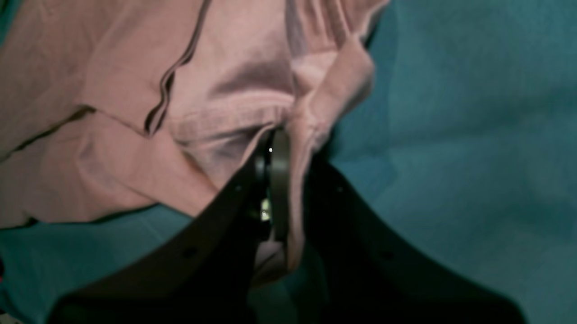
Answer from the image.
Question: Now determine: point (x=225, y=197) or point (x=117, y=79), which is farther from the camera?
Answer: point (x=117, y=79)

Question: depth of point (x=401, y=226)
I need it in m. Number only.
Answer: 0.101

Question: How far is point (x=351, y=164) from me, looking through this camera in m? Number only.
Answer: 0.108

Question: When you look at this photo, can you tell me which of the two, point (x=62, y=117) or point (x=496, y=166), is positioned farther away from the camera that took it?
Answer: point (x=62, y=117)

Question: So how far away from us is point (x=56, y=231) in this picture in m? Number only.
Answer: 0.239

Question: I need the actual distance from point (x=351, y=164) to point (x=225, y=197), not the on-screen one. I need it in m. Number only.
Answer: 0.057

